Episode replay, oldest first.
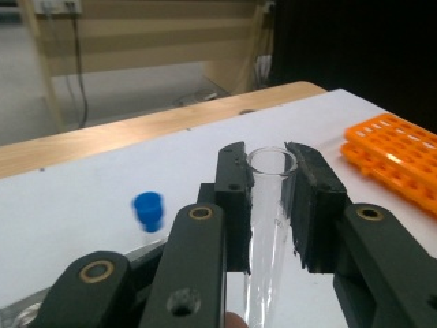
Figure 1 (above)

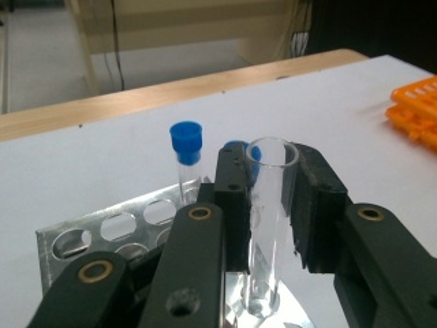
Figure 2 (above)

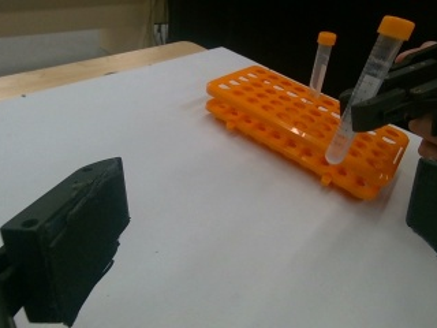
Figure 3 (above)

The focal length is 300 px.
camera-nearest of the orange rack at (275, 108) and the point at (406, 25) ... The point at (406, 25)
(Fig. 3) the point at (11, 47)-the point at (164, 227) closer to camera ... The point at (164, 227)
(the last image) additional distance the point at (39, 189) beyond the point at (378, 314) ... 4.9 cm
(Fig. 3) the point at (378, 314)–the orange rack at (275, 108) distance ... 23.6 cm
